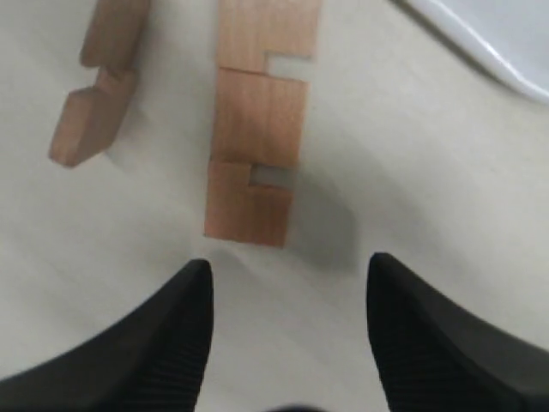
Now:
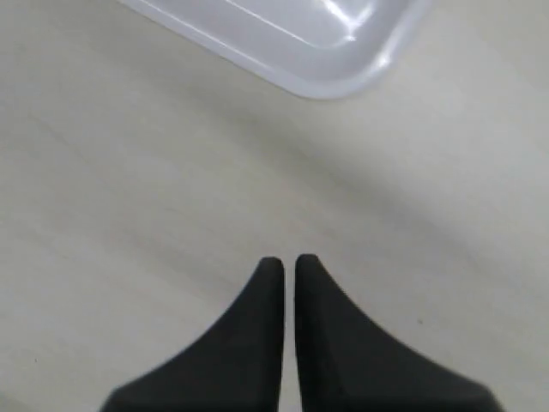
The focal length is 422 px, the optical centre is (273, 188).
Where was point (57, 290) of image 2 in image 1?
[53, 313]
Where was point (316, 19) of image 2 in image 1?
out of view
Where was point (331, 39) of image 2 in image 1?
out of view
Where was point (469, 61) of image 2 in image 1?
out of view
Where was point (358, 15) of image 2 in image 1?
out of view
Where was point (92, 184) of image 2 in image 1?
[148, 169]
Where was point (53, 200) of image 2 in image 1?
[78, 181]
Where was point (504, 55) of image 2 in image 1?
out of view
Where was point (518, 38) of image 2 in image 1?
out of view
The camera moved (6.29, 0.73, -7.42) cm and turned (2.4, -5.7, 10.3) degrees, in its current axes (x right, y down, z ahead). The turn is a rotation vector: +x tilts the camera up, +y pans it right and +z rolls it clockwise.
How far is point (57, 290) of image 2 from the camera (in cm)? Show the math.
Match in image 1: (53, 313)
Lens distortion: small
Corrected for the turn = (53, 313) rotated by (-2.4, 5.7, -10.3) degrees = (127, 359)
Parallax in x = 127 − 57 = 70 px
Pixels from centre = 127 − 273 = -146 px
Depth = (focal length × move right − pixels from centre × move ahead) / parallax = (422 × 6.29 − (-146) × (-7.42)) / 70 = (2654.38 − 1083.32) / 70 = 1571.06 / 70 = 22.4 cm
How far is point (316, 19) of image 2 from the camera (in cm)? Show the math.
Match in image 1: out of view, so can't triangulate
Depth ≈ 17.4 cm
